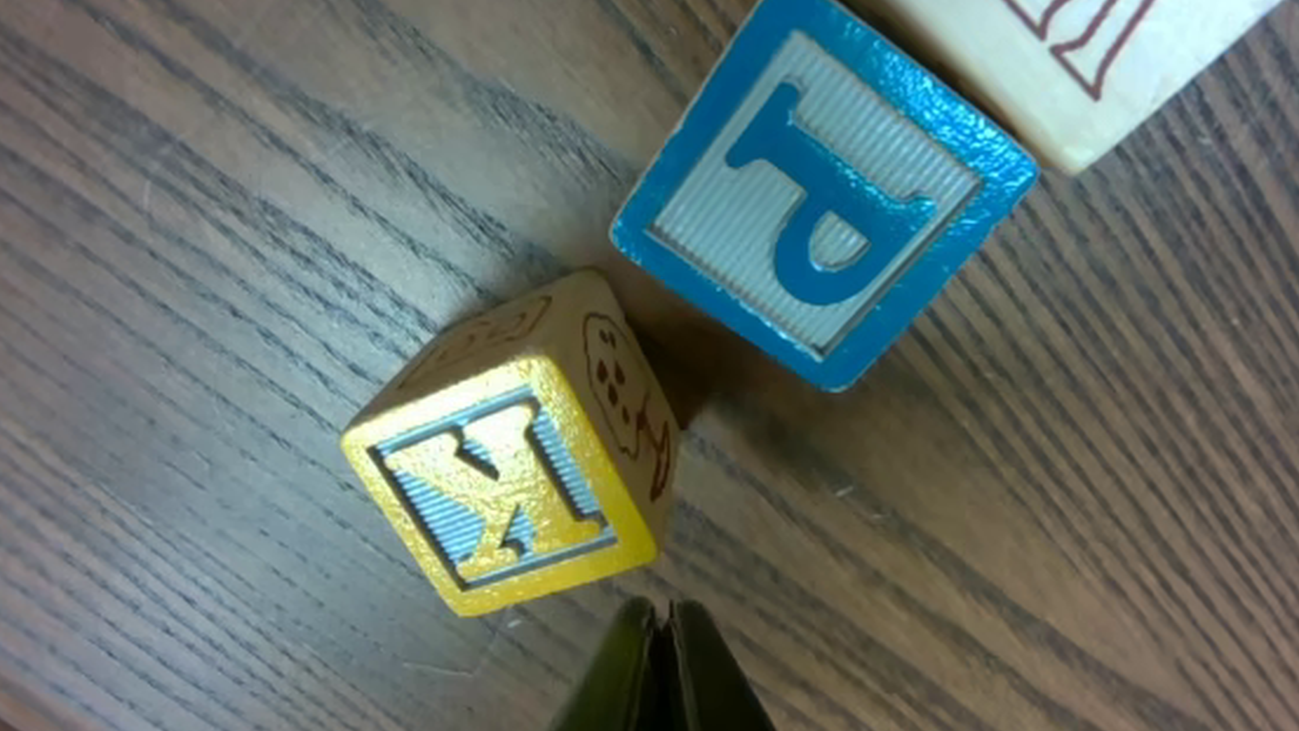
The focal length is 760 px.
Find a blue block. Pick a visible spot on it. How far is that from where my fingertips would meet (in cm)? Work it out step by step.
Where the fingertips would meet: pixel (656, 640), depth ≈ 9.5 cm
Blue block: pixel (835, 179), depth ≈ 7.1 cm
Ahead = object depth - fingertip depth = 7.1 - 9.5 = -2.4 cm
Right of the fingertips ≈ 1.7 cm
Down from the fingertips ≈ -5.2 cm
Total distance = √(ahead² + right² + down²) = √((-2.4)² + 1.7² + (-5.2)²) = 6.0 cm
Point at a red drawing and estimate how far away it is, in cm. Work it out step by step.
Position in the image: (614, 363)
Edges: (590, 313), (665, 488)
Span in pixels = √((665 - 590)² + (488 - 313)²) = 190 px
True span ≈ 2.5 cm
Depth = focal length · true span / span in pixels = 760 · 2.5 / 190 = 10.0 cm
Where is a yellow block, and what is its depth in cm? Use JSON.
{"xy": [510, 445], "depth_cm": 8.6}
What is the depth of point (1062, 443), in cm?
11.1
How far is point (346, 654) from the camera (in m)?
0.146
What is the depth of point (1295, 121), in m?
0.091
